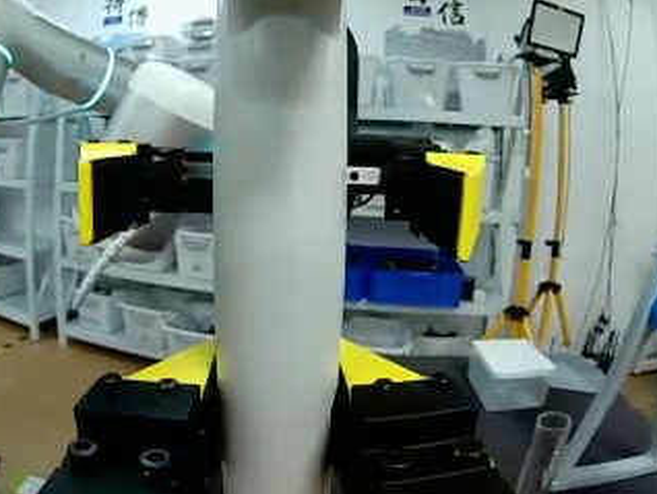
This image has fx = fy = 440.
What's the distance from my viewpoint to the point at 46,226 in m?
2.44 meters.

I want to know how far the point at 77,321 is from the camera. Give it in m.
2.27 meters.

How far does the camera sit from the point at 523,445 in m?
0.49 meters.

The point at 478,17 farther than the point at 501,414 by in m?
1.62 meters.

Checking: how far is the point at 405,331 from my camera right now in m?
2.13 meters.

